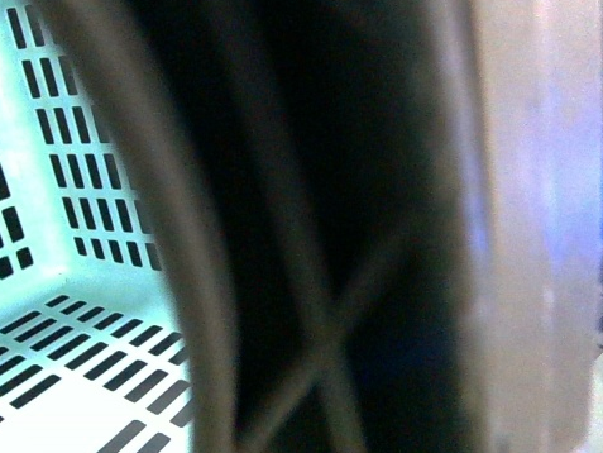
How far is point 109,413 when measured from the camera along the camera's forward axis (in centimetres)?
24.1

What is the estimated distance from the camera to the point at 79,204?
0.317 meters

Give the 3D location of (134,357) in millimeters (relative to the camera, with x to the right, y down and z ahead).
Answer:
(-86, 67, 260)

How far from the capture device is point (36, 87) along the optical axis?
291mm

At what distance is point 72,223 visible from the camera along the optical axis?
327 mm

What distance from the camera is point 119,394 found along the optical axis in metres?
0.255

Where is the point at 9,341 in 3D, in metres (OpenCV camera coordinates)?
(-0.159, 0.063, 0.275)

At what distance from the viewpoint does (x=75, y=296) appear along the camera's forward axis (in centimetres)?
32.0

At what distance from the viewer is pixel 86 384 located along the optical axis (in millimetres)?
258

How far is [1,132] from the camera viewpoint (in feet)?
0.955

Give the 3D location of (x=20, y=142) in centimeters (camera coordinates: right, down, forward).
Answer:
(-16.6, -5.0, 29.8)

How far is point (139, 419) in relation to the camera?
0.236 metres

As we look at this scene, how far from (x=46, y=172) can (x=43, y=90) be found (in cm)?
5.3
